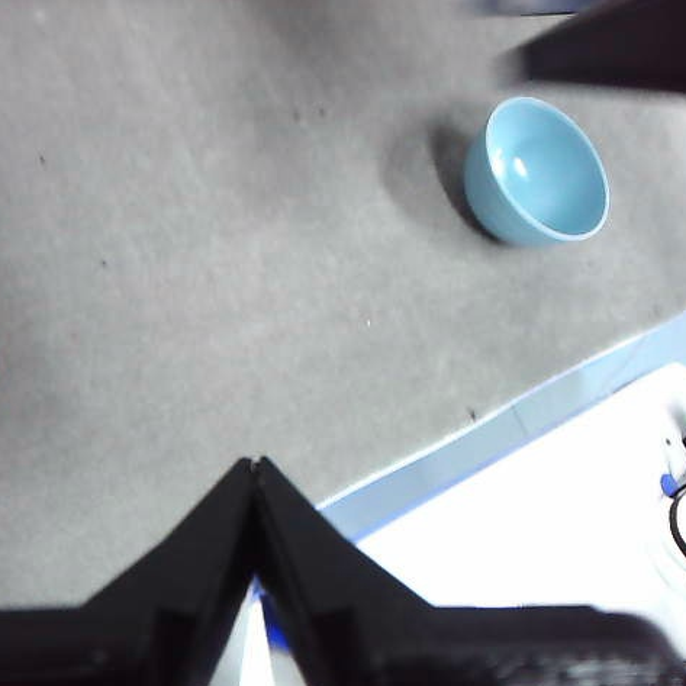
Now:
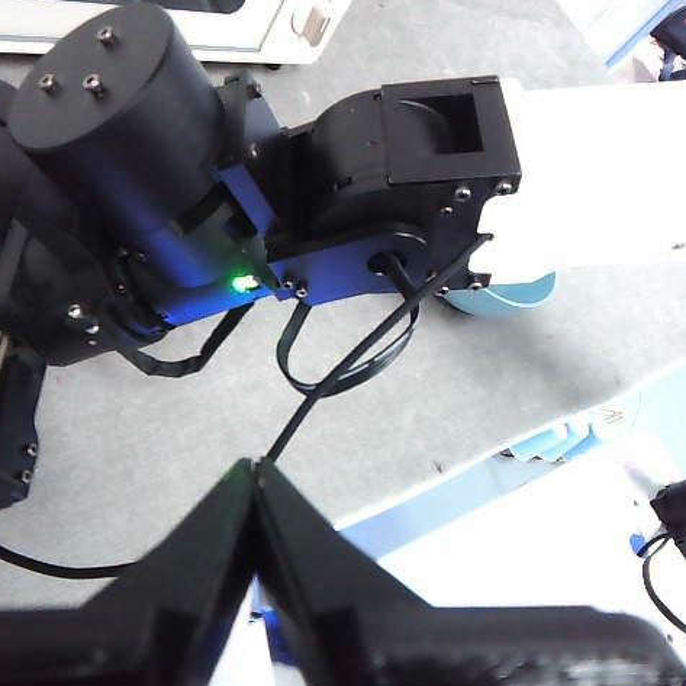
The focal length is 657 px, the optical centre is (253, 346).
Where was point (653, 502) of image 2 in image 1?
[685, 440]
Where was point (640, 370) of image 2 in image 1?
[679, 298]
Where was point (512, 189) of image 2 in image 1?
moved
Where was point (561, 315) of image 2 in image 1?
[603, 239]
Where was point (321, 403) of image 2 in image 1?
[352, 351]
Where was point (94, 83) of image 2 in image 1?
moved
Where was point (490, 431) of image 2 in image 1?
[526, 371]
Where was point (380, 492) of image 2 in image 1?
[413, 443]
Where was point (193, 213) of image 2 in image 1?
moved
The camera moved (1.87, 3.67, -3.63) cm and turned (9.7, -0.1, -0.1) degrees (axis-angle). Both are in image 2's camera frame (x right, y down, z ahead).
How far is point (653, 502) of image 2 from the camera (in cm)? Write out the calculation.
Match in image 1: (685, 440)
Lens distortion: small
With the camera's turn undone = (685, 440) rotated by (-9.7, 0.1, 0.1) degrees = (704, 558)
Parallax in y = 558 - 502 = 56 px
Pixels from centre = 558 - 346 = 212 px
Depth = (focal length * move down - pixels from centre * move ahead) / parallax = (657 * 3.67 - 212 * (-3.63)) / 56 = (2411.19 - (-769.56)) / 56 = 3180.75 / 56 = 56.8 cm
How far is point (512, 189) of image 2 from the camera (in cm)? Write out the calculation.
Match in image 1: it moved, so can't triangulate
Depth: about 22.1 cm
